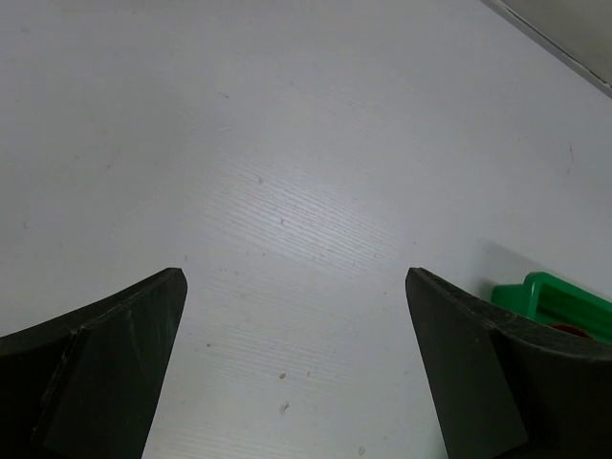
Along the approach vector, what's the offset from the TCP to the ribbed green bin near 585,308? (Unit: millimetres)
111 millimetres
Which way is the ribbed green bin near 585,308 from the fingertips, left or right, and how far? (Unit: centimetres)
31.2 centimetres right
